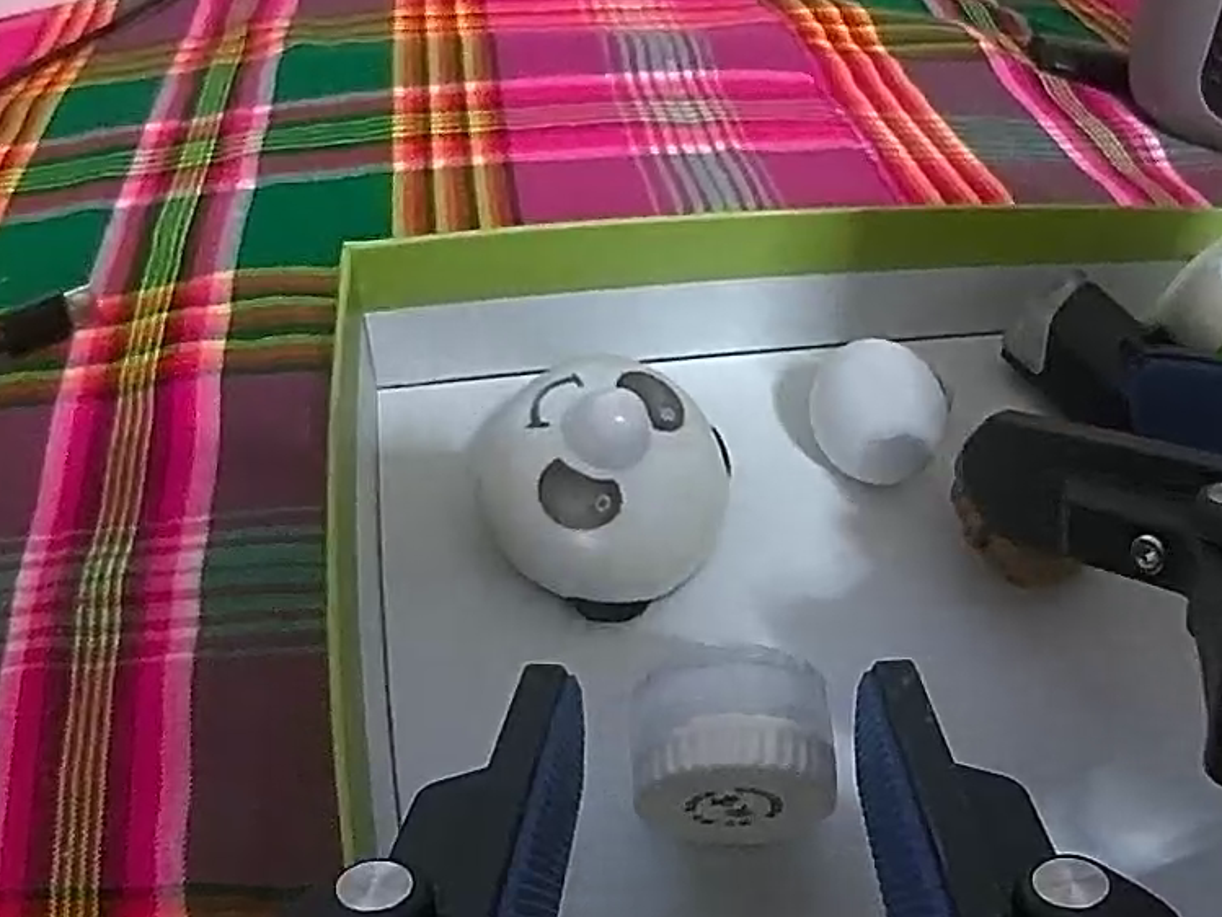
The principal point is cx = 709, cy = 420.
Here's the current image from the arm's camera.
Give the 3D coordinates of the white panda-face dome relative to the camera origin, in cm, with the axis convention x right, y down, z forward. (-1.8, 0.6, 15.4)
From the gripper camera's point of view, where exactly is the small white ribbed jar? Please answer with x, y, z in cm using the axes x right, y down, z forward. (0.2, 3.8, 12.0)
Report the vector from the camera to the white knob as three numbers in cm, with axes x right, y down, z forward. (2.7, -0.5, 17.2)
